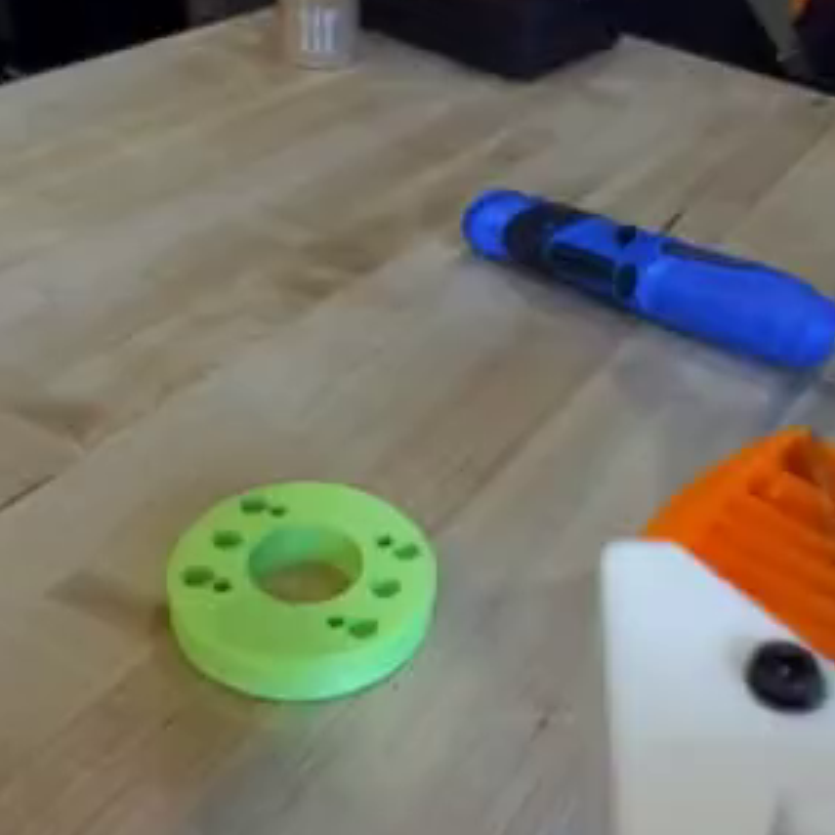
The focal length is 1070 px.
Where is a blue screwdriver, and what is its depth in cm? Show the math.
Position in the image: (719, 297)
Edges: (653, 321), (680, 240)
Span in pixels = √((680 - 653)² + (321 - 240)²) = 85 px
Real span ≈ 4.3 cm
Distance = focal length × real span / span in pixels = 1070 × 4.3 / 85 = 54.1 cm
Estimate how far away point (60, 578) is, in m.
0.368
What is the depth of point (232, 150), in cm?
65.7
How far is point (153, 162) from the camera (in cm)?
63.0
